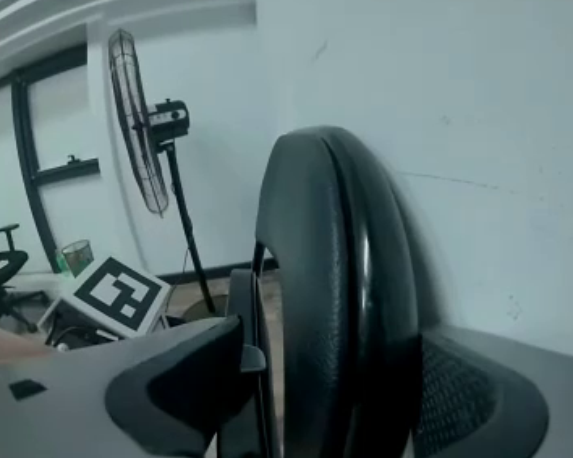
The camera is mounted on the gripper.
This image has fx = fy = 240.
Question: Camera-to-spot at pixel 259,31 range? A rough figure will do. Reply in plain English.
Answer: The estimated depth of the spot at pixel 259,31 from the camera is 120 cm.

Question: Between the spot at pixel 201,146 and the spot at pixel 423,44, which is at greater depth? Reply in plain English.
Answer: Between the spot at pixel 201,146 and the spot at pixel 423,44, the greater distance from the camera belongs to the spot at pixel 201,146.

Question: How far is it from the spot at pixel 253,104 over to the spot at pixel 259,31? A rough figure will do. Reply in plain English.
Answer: The straight-line distance between the spot at pixel 253,104 and the spot at pixel 259,31 is 45 cm.

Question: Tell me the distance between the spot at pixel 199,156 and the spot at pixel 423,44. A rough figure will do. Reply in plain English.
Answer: From the spot at pixel 199,156 to the spot at pixel 423,44 it is 153 cm.

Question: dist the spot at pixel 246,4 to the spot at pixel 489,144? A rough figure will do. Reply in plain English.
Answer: The spot at pixel 246,4 and the spot at pixel 489,144 sit about 172 cm from each other.

